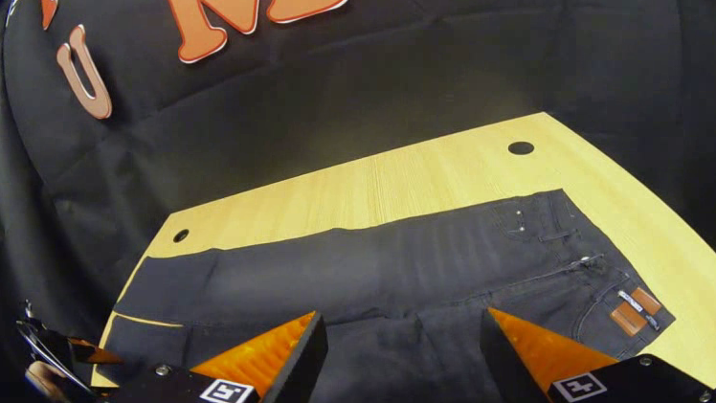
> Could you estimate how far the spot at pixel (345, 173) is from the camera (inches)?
Roughly 28.3 inches.
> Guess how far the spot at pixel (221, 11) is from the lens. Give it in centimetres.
Roughly 45.8 centimetres.
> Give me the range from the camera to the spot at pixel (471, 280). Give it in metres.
Roughly 0.356 metres.
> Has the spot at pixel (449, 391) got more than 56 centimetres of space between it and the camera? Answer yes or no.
No.
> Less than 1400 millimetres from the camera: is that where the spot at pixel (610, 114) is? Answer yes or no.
Yes.
